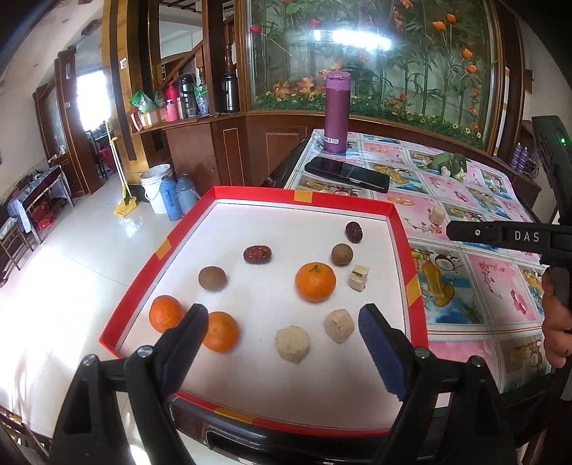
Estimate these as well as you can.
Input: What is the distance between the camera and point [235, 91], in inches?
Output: About 49.2 inches.
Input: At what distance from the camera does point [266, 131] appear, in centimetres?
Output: About 134.0 centimetres.
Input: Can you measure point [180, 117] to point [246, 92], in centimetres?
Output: About 57.2 centimetres.
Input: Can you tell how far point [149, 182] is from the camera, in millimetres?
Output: About 1500 millimetres.
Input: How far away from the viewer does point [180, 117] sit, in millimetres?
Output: About 1359 millimetres.
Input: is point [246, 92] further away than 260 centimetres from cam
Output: No.
